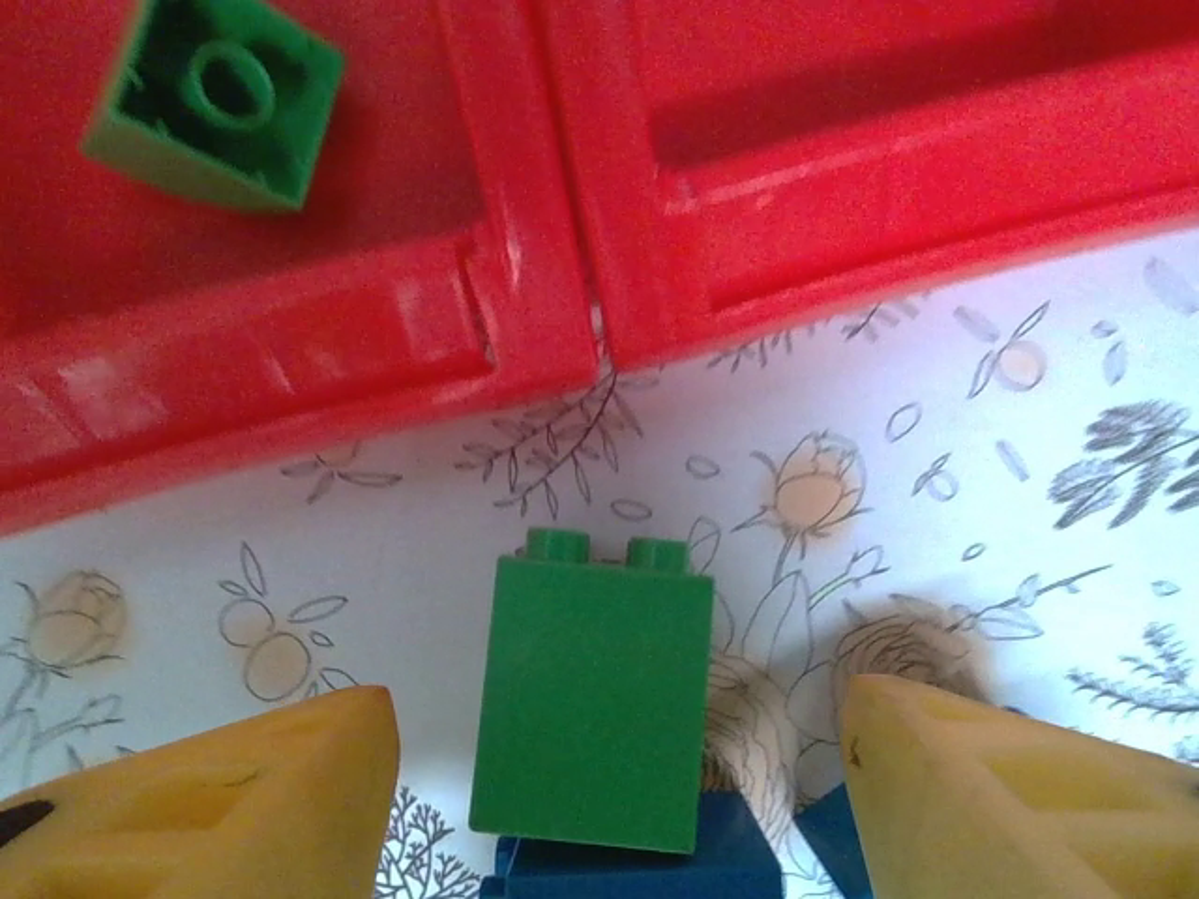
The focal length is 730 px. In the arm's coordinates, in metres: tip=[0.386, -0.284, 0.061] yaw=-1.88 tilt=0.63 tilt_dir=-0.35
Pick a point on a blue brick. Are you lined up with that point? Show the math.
Blue brick: pixel (619, 871)
Where the gripper would land, going straight down: (618, 706)
Gap right in the picture ≈ 0.000 m
Gap up in the picture ≈ -0.022 m
Picture right, in the arm's axes = (cos(yaw), sin(yaw)) = (cos(-1.88), sin(-1.88)) = (-0.304, -0.953)
Picture up, in the arm's axes = (-sin(yaw), cos(yaw)) = (0.953, -0.304)
Move = gap right × picture right + gap up × picture up = 0.000 × (-0.304, -0.953) + (-0.022) × (0.953, -0.304) = (-0.021, 0.007) m
Goal = tip + move = (0.386, -0.284) + (-0.021, 0.007) = (0.365, -0.277) m
Distance to move = √((-0.021)² + 0.007²) = 0.022 m
Lined up (within 0.02 m)? 0.022 ≥ 0.02, so no
